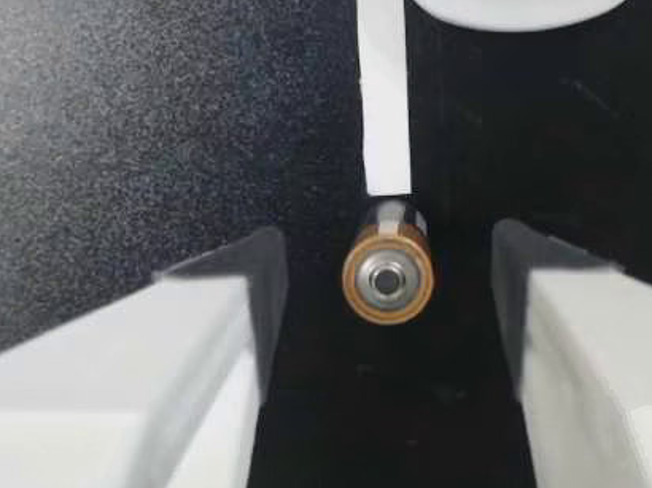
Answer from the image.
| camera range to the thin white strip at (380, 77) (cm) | 19.8 |
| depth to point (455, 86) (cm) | 19.7 |
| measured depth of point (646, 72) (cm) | 19.3 |
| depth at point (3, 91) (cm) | 20.4 |
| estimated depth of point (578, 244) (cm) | 19.9 |
